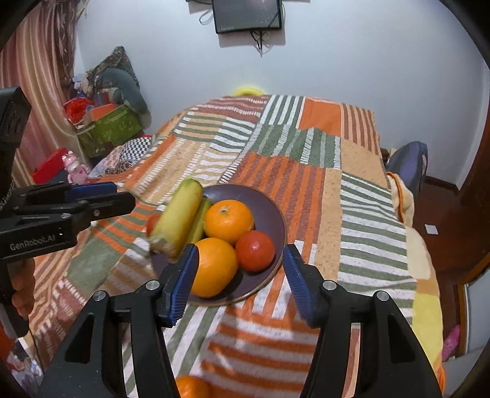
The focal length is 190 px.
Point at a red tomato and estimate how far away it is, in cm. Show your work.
Pixel: (254, 248)
Edge pixels: (249, 231), (261, 270)
Size in the image = sqrt((261 - 249)^2 + (270 - 231)^2) = 41 px
Real size: about 4.6 cm
Depth = focal length * real size / size in the image = 190 * 4.6 / 41 = 21.3 cm
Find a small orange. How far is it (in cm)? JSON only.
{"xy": [228, 219], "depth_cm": 22.7}
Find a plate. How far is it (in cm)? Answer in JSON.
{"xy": [268, 216], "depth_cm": 26.2}
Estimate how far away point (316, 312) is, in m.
0.061
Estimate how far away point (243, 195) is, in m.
0.295
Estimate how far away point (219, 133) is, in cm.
43.3
